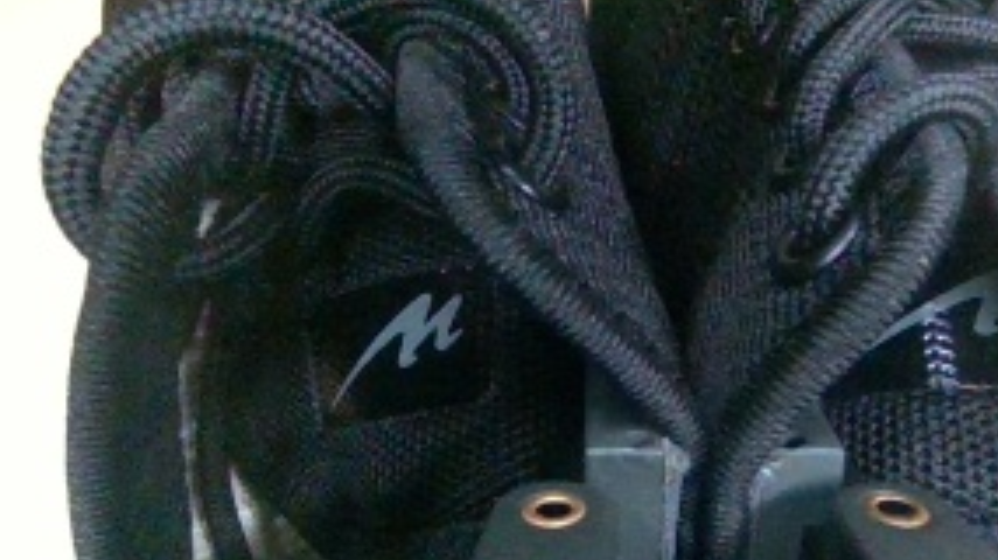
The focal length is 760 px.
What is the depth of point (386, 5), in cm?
8.8
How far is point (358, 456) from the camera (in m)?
0.10
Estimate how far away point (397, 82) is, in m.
0.09
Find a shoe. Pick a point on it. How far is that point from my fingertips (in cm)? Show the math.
Where the fingertips would meet: at (674, 418), depth ≈ 11.4 cm
Shoe: at (334, 176), depth ≈ 9.4 cm
Ahead = object depth − fingertip depth = 9.4 − 11.4 = -2.0 cm
Right of the fingertips ≈ -4.4 cm
Down from the fingertips ≈ -3.1 cm
Total distance = √(ahead² + right² + down²) = √((-2.0)² + (-4.4)² + (-3.1)²) = 5.7 cm
